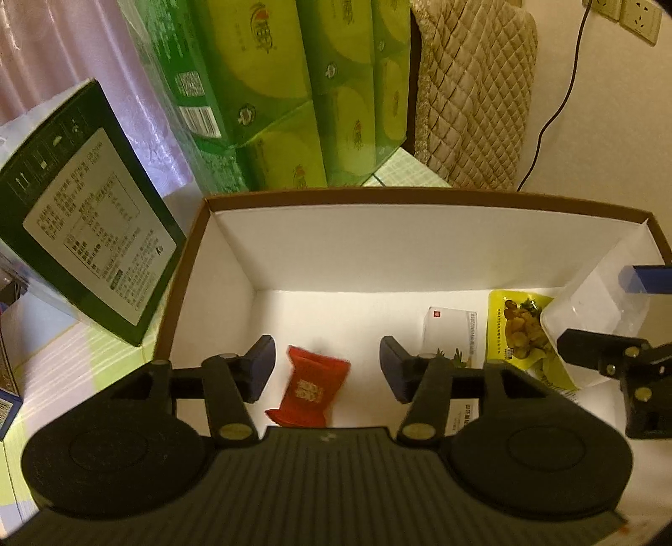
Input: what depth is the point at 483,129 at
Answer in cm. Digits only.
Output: 51
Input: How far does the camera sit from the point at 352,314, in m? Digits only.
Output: 0.25
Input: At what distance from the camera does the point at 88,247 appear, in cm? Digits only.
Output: 18
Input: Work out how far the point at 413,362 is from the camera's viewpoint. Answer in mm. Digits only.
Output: 101
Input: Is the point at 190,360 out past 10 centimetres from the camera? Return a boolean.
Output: true
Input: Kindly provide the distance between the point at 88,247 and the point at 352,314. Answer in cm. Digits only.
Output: 22
